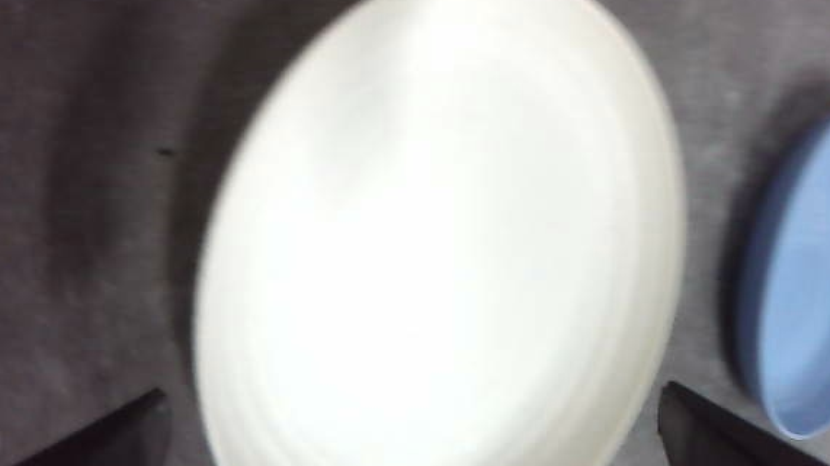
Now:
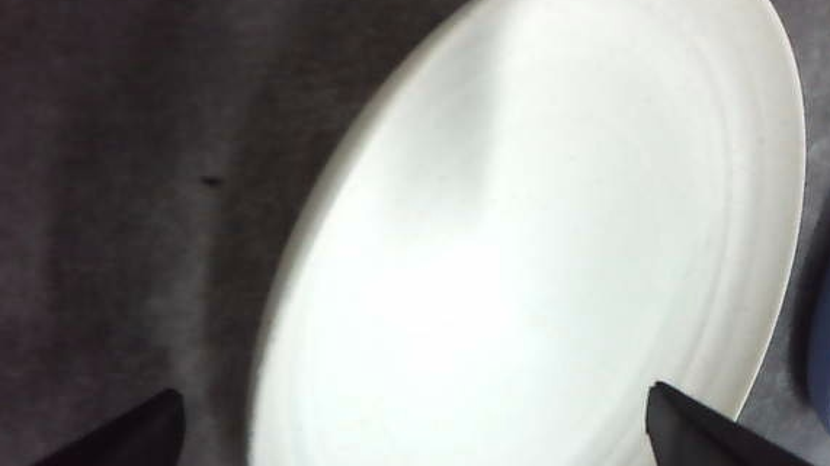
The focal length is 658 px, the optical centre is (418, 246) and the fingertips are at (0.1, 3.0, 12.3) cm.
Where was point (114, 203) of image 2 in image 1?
[93, 167]
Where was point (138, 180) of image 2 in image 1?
[111, 150]
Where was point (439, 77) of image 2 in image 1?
[341, 76]
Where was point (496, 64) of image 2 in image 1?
[393, 68]
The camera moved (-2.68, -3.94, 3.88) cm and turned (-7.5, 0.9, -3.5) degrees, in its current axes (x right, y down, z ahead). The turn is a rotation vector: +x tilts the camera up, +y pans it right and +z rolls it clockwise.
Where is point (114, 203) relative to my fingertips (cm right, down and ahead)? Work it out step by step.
Same point in image 1: (93, 167)
Lens distortion: small
Corrected for the turn = (93, 167) rotated by (7.5, -0.9, 3.5) degrees = (79, 56)
Disparity in y = 56 - 203 = -147 px
Pixels from centre = 56 - 246 = -190 px
Depth = (focal length * move down - pixels from centre * move ahead) / disparity = (658 * (-3.94) - (-190) * 3.88) / (-147) = (-2592.52 - (-737.2)) / (-147) = -1855.32 / (-147) = 12.6 cm
Right of the camera = (x - centre x) * depth / focal length = (114 - 418) * 12.6 / 658 = -5.8 cm
Down from the camera = (y - centre y) * depth / focal length = (203 - 246) * 12.6 / 658 = -0.8 cm
Offset = (right, down, depth) - fingertips = (-5.8, -0.8, 12.6) - (0.1, 3.0, 12.3) = (-5.9, -3.8, 0.3) cm
Would the fingertips close on that exact spot? no
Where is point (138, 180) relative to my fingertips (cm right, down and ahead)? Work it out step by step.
Same point in image 1: (111, 150)
Lens distortion: small
Corrected for the turn = (111, 150) rotated by (7.5, -0.9, 3.5) degrees = (98, 39)
Disparity in y = 39 - 180 = -141 px
Pixels from centre = 39 - 246 = -207 px
Depth = (focal length * move down - pixels from centre * move ahead) / disparity = (658 * (-3.94) - (-207) * 3.88) / (-141) = (-2592.52 - (-803.16)) / (-141) = -1789.36 / (-141) = 12.7 cm
Right of the camera = (x - centre x) * depth / focal length = (138 - 418) * 12.7 / 658 = -5.4 cm
Down from the camera = (y - centre y) * depth / focal length = (180 - 246) * 12.7 / 658 = -1.3 cm
Offset = (right, down, depth) - fingertips = (-5.4, -1.3, 12.7) - (0.1, 3.0, 12.3) = (-5.5, -4.3, 0.4) cm
Would the fingertips close on that exact spot? no
